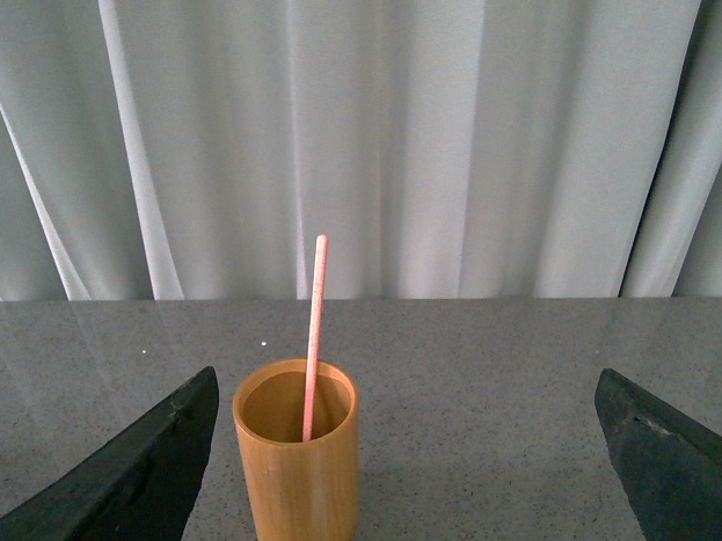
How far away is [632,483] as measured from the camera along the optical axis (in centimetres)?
8.7

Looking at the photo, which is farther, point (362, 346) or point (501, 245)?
point (501, 245)

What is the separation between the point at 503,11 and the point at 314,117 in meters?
0.226

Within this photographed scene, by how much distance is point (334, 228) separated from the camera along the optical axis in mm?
601

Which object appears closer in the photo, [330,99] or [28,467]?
[28,467]

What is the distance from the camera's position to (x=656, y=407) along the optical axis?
0.274 ft

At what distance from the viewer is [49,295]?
66.5 centimetres

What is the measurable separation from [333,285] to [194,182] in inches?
8.88

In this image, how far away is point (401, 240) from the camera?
2.045 feet

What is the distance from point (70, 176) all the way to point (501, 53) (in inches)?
20.54

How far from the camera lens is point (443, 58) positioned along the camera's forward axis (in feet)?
1.640

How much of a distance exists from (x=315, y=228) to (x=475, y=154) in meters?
0.216

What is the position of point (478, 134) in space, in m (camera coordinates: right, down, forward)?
(0.135, -0.157, 0.535)

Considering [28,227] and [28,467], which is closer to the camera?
[28,467]

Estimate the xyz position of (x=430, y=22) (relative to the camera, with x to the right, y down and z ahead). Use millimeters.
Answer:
(73, -261, 487)

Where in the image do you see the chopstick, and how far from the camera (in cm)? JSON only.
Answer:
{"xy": [315, 329], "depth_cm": 32.6}

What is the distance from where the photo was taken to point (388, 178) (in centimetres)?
58.7

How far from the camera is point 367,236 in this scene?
2.041 ft

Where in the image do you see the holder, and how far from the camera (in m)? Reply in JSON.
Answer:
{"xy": [296, 492], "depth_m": 0.289}
